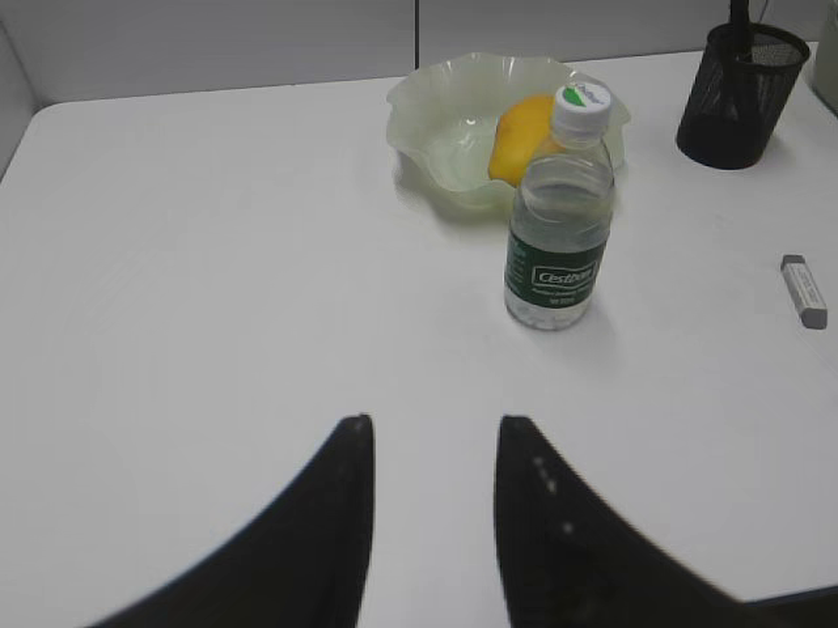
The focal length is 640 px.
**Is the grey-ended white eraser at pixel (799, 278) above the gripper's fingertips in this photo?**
yes

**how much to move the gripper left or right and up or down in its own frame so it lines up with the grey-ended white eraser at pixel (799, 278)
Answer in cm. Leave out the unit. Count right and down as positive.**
27.2, 8.5

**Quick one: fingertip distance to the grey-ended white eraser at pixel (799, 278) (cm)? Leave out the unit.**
44.9

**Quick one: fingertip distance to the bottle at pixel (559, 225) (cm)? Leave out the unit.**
28.7

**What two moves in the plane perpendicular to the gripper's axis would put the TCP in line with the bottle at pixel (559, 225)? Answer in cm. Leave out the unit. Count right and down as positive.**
8.0, 2.6

